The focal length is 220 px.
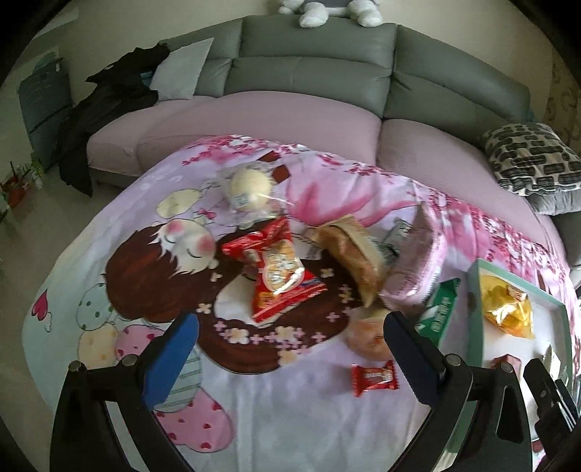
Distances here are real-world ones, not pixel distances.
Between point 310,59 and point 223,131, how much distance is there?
63.9 cm

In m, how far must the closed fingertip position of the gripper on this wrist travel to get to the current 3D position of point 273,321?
0.071

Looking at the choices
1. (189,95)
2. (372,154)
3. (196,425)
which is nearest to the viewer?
(196,425)

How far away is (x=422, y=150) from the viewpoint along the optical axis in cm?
46.3

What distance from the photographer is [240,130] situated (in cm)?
48.5

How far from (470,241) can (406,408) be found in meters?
0.260

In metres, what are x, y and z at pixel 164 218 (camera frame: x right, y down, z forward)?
(-0.164, -0.041, 0.258)

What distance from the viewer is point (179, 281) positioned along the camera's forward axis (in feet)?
0.691

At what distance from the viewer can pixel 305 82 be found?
75.0 centimetres

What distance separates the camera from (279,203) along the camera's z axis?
0.283 meters

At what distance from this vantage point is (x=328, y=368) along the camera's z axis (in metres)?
0.167

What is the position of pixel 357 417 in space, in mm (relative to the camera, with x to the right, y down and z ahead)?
(55, 136, 137)

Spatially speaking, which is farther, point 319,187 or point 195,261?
point 319,187

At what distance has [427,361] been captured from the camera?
64 mm

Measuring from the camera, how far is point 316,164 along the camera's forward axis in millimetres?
351

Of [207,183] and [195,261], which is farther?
[207,183]

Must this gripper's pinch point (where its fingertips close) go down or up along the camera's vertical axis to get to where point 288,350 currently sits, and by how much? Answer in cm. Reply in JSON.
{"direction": "down", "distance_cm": 5.1}

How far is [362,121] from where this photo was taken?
2.010 ft

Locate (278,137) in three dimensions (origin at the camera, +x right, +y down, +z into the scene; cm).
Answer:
(-2.4, -24.9, 45.1)

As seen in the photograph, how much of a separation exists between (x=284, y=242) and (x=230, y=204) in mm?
97

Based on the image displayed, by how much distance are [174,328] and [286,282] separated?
11.5 centimetres

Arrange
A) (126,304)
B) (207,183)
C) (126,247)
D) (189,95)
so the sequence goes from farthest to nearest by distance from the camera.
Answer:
(189,95) → (207,183) → (126,247) → (126,304)

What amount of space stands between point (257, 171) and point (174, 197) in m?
0.130

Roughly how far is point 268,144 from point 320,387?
1.347ft

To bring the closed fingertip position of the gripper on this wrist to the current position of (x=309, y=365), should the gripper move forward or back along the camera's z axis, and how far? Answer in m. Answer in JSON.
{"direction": "forward", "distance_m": 0.038}

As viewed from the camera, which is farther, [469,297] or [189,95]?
[189,95]

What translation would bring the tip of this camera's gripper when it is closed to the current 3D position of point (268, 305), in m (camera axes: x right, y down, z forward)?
(-0.018, 0.015, 0.063)
